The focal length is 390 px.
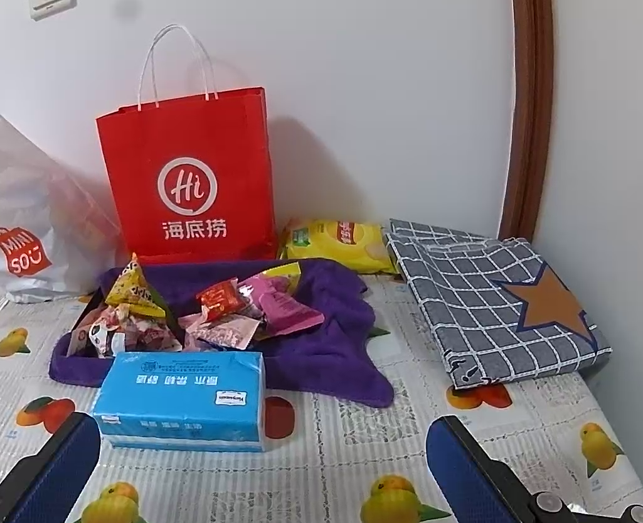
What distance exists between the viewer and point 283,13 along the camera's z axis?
20.10 inches

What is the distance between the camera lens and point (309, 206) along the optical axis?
665 millimetres

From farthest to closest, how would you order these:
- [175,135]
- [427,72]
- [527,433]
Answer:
[427,72]
[175,135]
[527,433]

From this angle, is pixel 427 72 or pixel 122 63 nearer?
pixel 122 63

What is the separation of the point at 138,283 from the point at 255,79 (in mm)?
364

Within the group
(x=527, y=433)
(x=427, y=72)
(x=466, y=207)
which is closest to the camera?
(x=527, y=433)

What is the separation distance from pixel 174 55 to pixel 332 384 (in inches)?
20.82

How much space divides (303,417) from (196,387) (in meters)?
0.112

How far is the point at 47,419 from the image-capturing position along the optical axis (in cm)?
32.1

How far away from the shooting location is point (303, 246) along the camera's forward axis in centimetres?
57.8

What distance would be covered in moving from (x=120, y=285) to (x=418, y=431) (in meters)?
0.353

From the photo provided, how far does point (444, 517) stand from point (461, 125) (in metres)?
0.597

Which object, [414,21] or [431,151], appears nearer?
[414,21]

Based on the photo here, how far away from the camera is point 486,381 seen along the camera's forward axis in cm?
37.7

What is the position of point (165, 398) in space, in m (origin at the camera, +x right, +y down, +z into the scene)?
(-0.133, 0.118, 0.300)

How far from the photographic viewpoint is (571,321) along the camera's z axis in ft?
1.490

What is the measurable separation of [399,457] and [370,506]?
5.9 centimetres

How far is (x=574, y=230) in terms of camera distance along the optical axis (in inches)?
21.17

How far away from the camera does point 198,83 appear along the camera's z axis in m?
0.542

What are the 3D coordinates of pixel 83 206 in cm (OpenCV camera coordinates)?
(-35.8, -9.5, 50.7)

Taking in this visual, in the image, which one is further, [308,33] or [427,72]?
[427,72]

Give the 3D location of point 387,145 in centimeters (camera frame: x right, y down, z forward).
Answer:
(11.5, -19.6, 63.2)

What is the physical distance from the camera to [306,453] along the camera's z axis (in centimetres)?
32.2
